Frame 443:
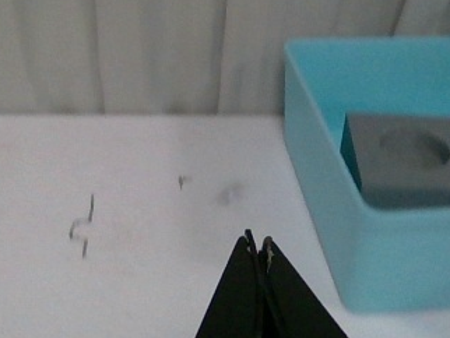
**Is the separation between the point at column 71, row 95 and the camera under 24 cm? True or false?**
False.

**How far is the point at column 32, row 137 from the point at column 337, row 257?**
32.3 cm.

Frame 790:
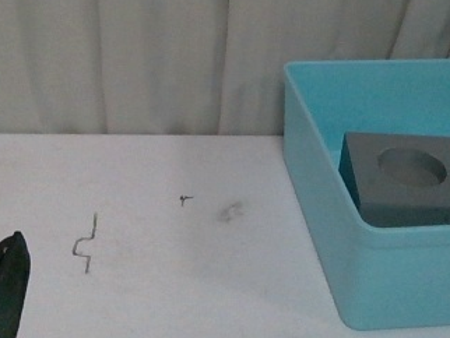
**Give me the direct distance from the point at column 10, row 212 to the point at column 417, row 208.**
33.9 cm.

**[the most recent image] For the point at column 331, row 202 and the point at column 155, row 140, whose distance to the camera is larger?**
The point at column 155, row 140.

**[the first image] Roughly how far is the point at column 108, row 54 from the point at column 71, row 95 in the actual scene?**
7.1 cm.

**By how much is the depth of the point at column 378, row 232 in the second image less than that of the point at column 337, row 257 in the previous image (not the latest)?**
6.7 cm.

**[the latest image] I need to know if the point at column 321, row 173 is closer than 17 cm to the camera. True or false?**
False.

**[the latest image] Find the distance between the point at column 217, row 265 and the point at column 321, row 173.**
11.2 cm.

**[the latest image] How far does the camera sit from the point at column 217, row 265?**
45.4 cm.

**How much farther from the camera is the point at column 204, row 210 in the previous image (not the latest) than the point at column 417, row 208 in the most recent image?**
9.1 cm.

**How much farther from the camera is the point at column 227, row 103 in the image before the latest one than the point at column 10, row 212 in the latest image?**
9.0 cm.

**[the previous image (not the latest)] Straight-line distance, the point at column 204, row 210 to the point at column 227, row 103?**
14.8 cm.

